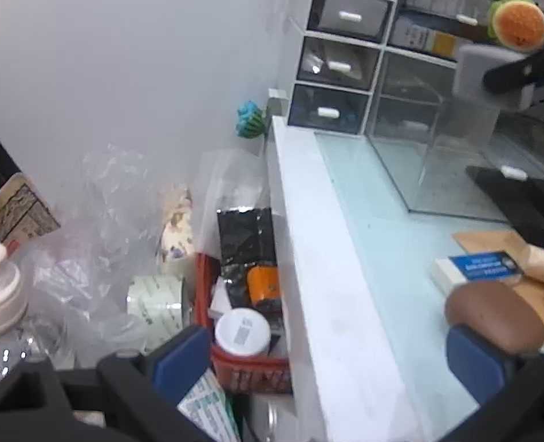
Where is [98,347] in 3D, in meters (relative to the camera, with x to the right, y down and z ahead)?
(-0.158, 0.111, 0.346)

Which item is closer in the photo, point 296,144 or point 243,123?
point 296,144

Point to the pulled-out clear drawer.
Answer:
[480, 164]

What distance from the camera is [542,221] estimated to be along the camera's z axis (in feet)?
0.974

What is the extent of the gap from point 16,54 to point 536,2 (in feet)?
2.415

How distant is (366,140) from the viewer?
40.2 cm

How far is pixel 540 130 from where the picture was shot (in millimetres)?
248

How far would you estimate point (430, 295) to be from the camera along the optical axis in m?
0.221

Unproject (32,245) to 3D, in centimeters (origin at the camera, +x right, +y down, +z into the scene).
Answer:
(-25.2, 2.4, 39.3)

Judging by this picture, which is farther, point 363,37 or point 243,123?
point 243,123

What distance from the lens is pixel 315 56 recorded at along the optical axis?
36.2 centimetres

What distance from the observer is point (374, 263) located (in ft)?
0.792

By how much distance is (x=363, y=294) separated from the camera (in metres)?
0.213

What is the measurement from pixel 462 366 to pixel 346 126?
1.033 feet

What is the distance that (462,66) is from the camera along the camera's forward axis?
0.272 m

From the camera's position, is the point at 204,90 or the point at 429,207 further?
the point at 204,90

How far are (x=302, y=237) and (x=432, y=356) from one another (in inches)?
4.07

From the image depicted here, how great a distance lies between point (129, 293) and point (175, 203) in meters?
0.145
